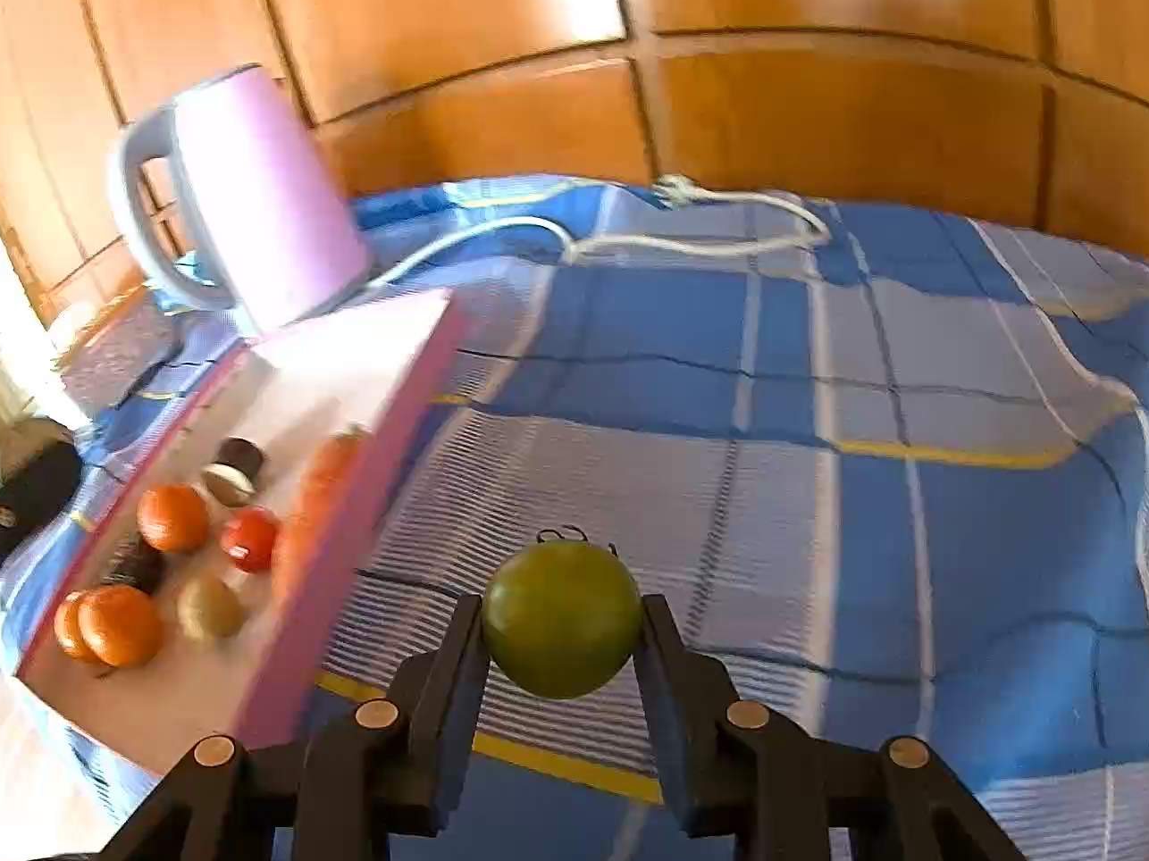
Measured across, the green fruit at (559, 606) comes to 1.3 inches.
Of the pair the pink tray at (371, 365) and the green fruit at (559, 606), the one farther out is the pink tray.
From the viewpoint of this photo, the red tomato-like fruit at (251, 534) is 8.2 inches away.
